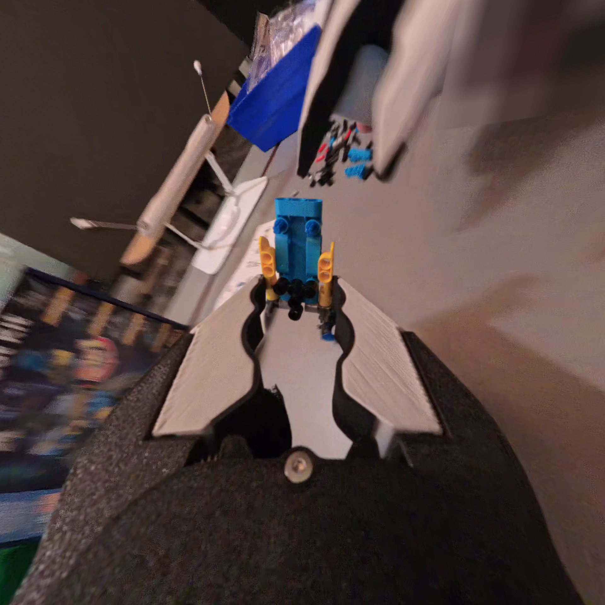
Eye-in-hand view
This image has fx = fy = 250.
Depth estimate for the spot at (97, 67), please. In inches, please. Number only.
14.1

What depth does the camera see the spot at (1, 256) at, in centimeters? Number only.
265.5

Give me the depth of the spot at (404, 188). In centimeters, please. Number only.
24.1

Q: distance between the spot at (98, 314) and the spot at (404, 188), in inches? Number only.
16.4

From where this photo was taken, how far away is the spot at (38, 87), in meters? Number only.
0.343

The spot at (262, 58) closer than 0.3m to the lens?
No

